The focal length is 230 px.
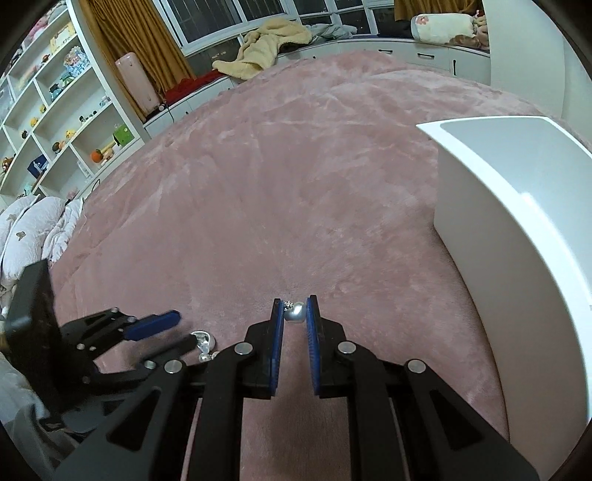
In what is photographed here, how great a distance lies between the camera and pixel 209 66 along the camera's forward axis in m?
1.518

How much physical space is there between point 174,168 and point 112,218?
189 mm

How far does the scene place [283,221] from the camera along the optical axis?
0.754ft

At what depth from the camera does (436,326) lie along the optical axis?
12.7 cm

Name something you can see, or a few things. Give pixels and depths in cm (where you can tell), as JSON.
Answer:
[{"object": "pearl earring", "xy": [296, 312], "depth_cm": 12.7}, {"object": "white box", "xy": [518, 207]}]

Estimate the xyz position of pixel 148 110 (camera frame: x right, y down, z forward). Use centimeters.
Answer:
(-109.6, -101.1, 120.2)

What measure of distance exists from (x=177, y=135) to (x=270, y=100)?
1.514ft

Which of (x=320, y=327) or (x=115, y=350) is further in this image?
(x=115, y=350)

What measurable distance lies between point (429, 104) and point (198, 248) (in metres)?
0.443

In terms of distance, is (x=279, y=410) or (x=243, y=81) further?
(x=243, y=81)

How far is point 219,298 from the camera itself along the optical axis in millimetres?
204

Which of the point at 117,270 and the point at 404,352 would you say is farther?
the point at 117,270

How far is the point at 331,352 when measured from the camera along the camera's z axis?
0.077 metres

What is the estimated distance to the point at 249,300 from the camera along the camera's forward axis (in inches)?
7.60

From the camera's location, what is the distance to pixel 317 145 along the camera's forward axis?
0.955 ft

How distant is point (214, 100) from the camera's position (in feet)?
2.808

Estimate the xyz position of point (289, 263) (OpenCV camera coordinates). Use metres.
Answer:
(-0.005, 0.015, 0.201)

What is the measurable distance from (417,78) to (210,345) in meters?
0.658
